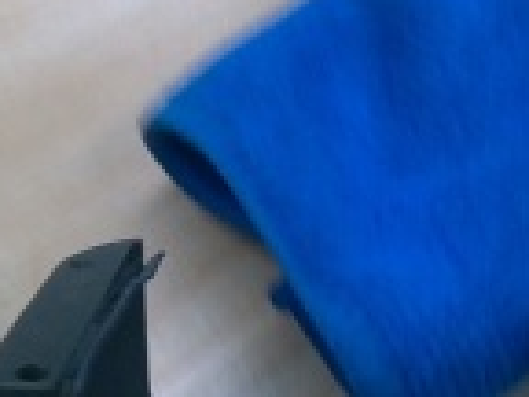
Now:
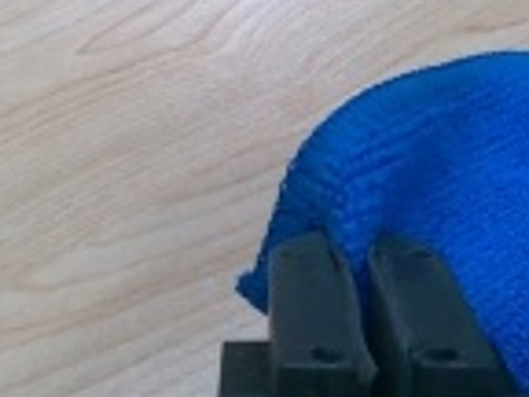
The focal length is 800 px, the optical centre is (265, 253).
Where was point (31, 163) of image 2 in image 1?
out of view
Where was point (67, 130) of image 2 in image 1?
out of view
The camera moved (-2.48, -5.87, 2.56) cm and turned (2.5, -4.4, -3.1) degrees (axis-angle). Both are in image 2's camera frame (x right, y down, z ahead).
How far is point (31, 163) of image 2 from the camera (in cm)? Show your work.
Same point in image 1: out of view, so can't triangulate
Depth by eye ≈ 17.0 cm
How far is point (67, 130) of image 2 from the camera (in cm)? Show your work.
Same point in image 1: out of view, so can't triangulate
Depth by eye ≈ 17.5 cm
